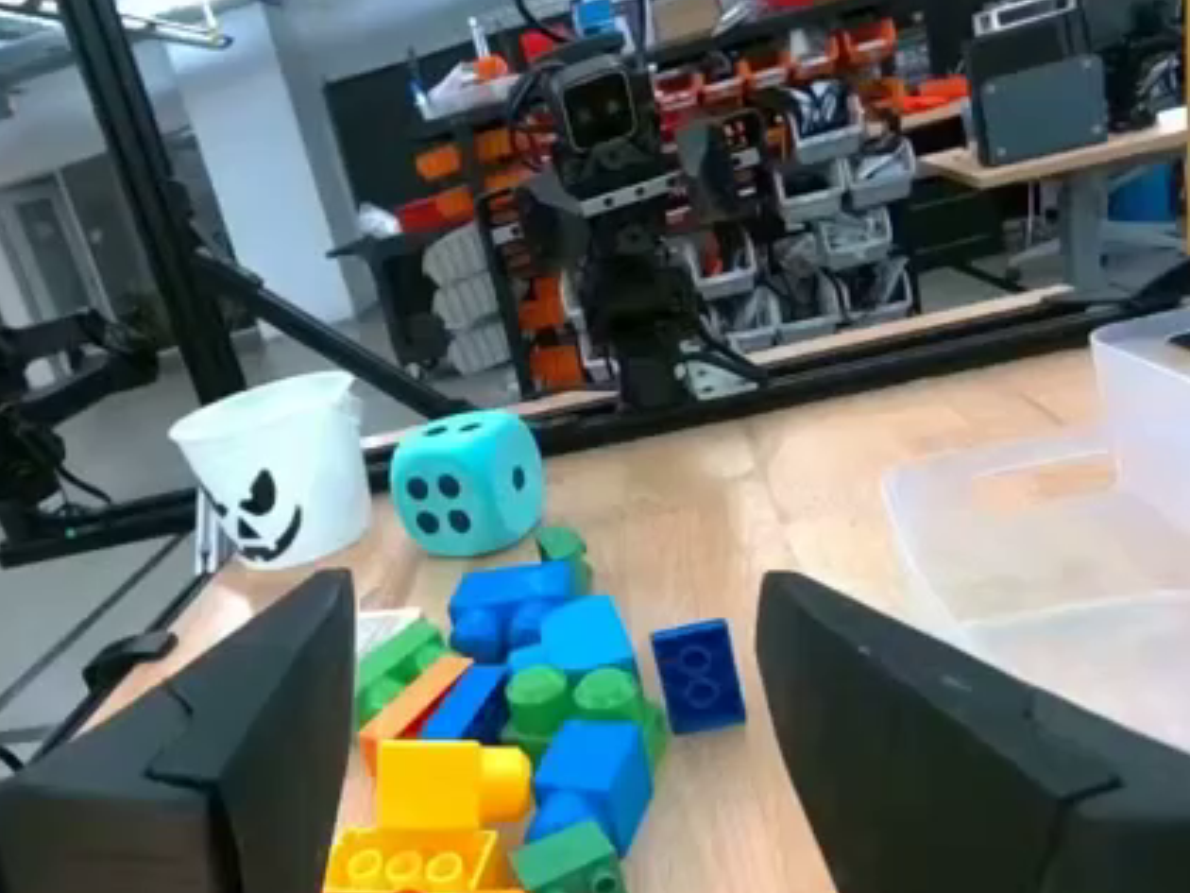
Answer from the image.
Does reaching the cyan die at pixel 468,460 with the camera take a longer move than reaching the green block at pixel 565,868? Format: JSON
=> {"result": "yes"}
For a loop over y counting down from height-1 in top-left-origin pixel coordinates, which is reached first, the cyan die at pixel 468,460 or the orange block at pixel 400,718? Format: JSON
=> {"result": "the orange block"}
In a nearest-first ordering of the green block at pixel 565,868 and the cyan die at pixel 468,460 by distance from the camera, would placing the cyan die at pixel 468,460 second be wrong or correct? Format: JSON
=> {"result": "correct"}
